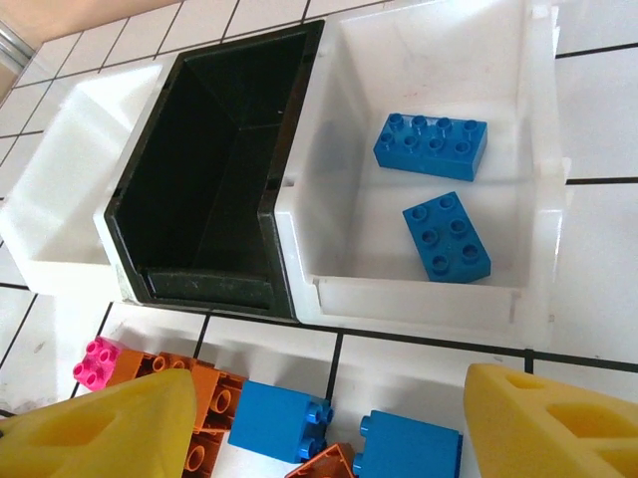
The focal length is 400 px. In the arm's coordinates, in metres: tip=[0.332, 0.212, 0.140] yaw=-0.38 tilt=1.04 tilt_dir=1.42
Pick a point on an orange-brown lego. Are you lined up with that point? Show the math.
Orange-brown lego: at (333, 463)
Where the gripper would land if lowered straight down: (408, 427)
Offset right in the picture ≈ -0.040 m
Offset up in the picture ≈ -0.013 m
Picture right, in the arm's axes = (cos(yaw), sin(yaw)) = (cos(-0.38), sin(-0.38)) = (0.929, -0.371)
Picture up, in the arm's axes = (-sin(yaw), cos(yaw)) = (0.371, 0.929)
Move = offset right * picture right + offset up * picture up = -0.040 * (0.929, -0.371) + (-0.013) * (0.371, 0.929) = (-0.042, 0.003) m
New position = tip + move = (0.332, 0.212) + (-0.042, 0.003) = (0.290, 0.215) m
Distance to move = sqrt((-0.042)^2 + 0.003^2) = 0.042 m
Lined up (within 0.02 m)? 0.042 >= 0.02, so no
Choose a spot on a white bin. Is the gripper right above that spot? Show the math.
White bin: at (457, 59)
Where the gripper would land if lowered straight down: (408, 427)
Offset right in the picture ≈ 0.060 m
Offset up in the picture ≈ 0.201 m
Picture right, in the arm's axes = (cos(yaw), sin(yaw)) = (cos(-0.38), sin(-0.38)) = (0.929, -0.371)
Picture up, in the arm's axes = (-sin(yaw), cos(yaw)) = (0.371, 0.929)
Move = offset right * picture right + offset up * picture up = 0.060 * (0.929, -0.371) + 0.201 * (0.371, 0.929) = (0.130, 0.164) m
New position = tip + move = (0.332, 0.212) + (0.130, 0.164) = (0.462, 0.376) m
Distance to move = sqrt(0.130^2 + 0.164^2) = 0.209 m
Lined up (within 0.02 m)? 0.209 >= 0.02, so no
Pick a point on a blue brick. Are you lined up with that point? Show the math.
Blue brick: at (453, 253)
Where the gripper would land if lowered straight down: (408, 427)
Offset right in the picture ≈ 0.033 m
Offset up in the picture ≈ 0.083 m
Picture right, in the arm's axes = (cos(yaw), sin(yaw)) = (cos(-0.38), sin(-0.38)) = (0.929, -0.371)
Picture up, in the arm's axes = (-sin(yaw), cos(yaw)) = (0.371, 0.929)
Move = offset right * picture right + offset up * picture up = 0.033 * (0.929, -0.371) + 0.083 * (0.371, 0.929) = (0.061, 0.065) m
New position = tip + move = (0.332, 0.212) + (0.061, 0.065) = (0.393, 0.277) m
Distance to move = sqrt(0.061^2 + 0.065^2) = 0.089 m
Lined up (within 0.02 m)? 0.089 >= 0.02, so no
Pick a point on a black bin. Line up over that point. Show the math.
Black bin: at (191, 208)
Where the gripper would land if lowered straight down: (408, 427)
Offset right in the picture ≈ -0.142 m
Offset up in the picture ≈ 0.155 m
Picture right, in the arm's axes = (cos(yaw), sin(yaw)) = (cos(-0.38), sin(-0.38)) = (0.929, -0.371)
Picture up, in the arm's axes = (-sin(yaw), cos(yaw)) = (0.371, 0.929)
Move = offset right * picture right + offset up * picture up = -0.142 * (0.929, -0.371) + 0.155 * (0.371, 0.929) = (-0.074, 0.197) m
New position = tip + move = (0.332, 0.212) + (-0.074, 0.197) = (0.258, 0.409) m
Distance to move = sqrt((-0.074)^2 + 0.197^2) = 0.210 m
Lined up before the move (within 0.02 m)? 0.210 >= 0.02, so no
